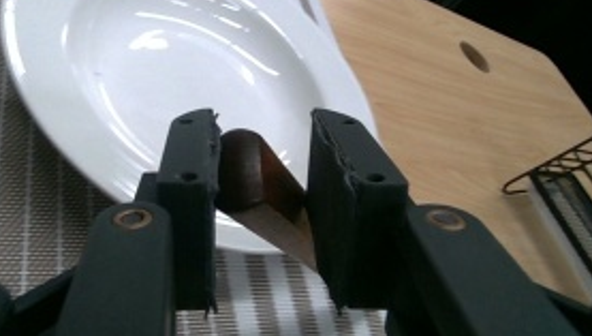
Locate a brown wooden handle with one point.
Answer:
(263,191)

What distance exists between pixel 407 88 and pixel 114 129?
11.83 inches

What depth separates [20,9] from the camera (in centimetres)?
17.8

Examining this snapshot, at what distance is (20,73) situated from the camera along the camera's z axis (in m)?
0.162

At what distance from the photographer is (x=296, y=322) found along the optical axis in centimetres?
22.3

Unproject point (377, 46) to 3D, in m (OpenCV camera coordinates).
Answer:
(0.073, -0.113, 0.441)

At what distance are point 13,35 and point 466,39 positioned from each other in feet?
1.775

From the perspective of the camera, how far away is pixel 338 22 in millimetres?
421

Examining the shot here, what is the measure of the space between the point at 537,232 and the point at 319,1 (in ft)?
0.890

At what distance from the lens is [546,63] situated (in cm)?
72.6

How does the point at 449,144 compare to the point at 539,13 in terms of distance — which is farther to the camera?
the point at 539,13

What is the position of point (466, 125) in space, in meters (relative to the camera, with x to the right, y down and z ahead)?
(0.157, -0.040, 0.457)

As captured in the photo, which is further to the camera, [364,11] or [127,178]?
[364,11]

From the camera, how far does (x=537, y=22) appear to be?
5.011 feet

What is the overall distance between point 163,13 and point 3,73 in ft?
0.337

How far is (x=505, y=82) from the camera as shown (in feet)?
1.912

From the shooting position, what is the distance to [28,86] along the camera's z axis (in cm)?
16.2

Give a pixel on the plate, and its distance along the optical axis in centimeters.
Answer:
(133, 37), 24.8 centimeters

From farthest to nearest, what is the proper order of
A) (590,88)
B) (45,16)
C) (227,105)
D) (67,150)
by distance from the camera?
(590,88) > (227,105) > (45,16) > (67,150)
